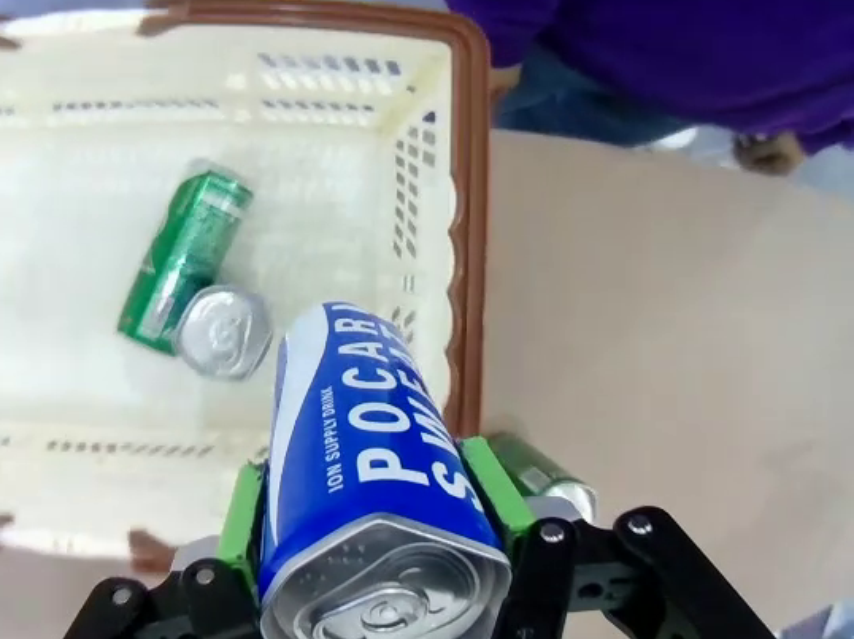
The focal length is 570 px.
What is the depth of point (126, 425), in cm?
42.4
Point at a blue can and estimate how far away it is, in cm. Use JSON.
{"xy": [362, 501], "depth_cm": 9.9}
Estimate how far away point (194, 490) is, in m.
0.316
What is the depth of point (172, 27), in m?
0.231
